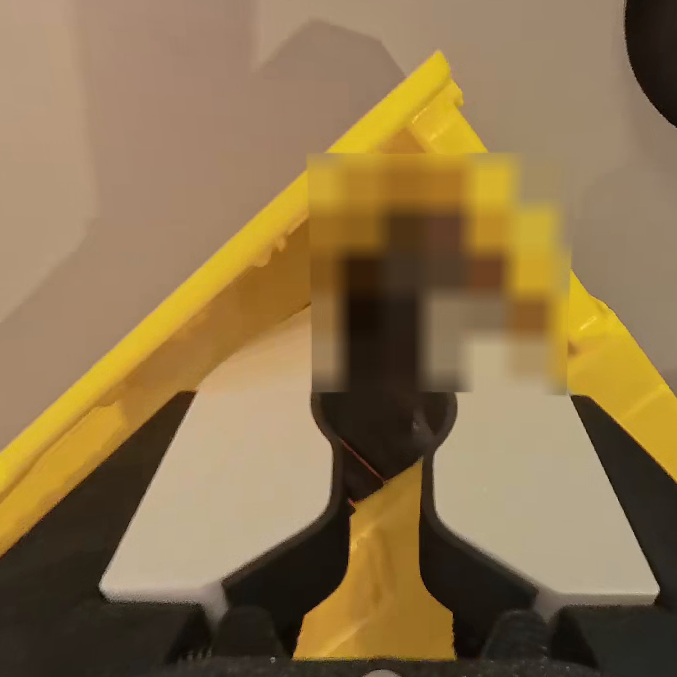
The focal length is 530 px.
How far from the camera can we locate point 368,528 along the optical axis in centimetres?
17.0

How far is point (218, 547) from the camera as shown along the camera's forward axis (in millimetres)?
69

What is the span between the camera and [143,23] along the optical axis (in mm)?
164

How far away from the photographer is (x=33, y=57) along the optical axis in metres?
0.165

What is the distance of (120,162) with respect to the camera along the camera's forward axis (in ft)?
0.578

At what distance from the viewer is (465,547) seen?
0.066m
